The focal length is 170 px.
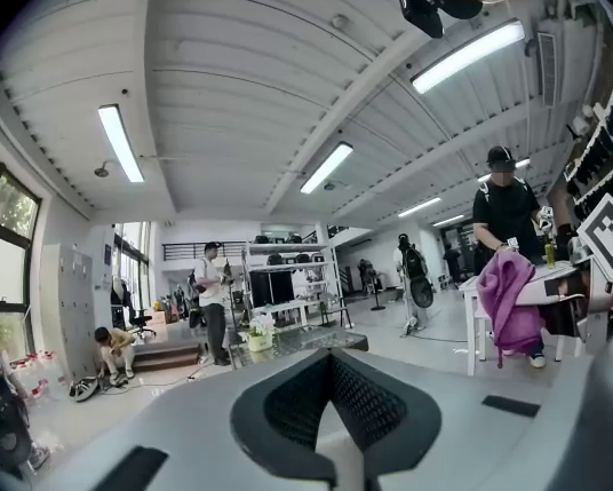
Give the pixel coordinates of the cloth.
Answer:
[510,302]

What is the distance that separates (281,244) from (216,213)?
5.230 ft

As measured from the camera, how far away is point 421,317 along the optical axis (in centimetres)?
222.5

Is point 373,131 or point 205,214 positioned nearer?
point 373,131

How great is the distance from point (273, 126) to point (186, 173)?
158.9 centimetres

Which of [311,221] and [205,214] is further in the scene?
[311,221]

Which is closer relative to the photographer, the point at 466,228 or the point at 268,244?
the point at 268,244

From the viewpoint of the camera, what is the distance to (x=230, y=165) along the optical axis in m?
2.532

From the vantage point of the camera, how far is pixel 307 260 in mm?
3833

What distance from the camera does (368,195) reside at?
3846 mm

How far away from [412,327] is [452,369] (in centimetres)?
125.0

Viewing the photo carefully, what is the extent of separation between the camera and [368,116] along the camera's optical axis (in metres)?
1.902

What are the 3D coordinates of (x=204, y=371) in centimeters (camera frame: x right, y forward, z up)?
(-143.4, 185.5, -165.1)

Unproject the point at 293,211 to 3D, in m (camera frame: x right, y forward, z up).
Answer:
(-0.340, 4.442, 0.878)

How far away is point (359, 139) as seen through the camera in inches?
91.22

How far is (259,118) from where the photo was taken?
72.46 inches

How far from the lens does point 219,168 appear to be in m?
2.569

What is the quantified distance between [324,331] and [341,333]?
0.547 ft
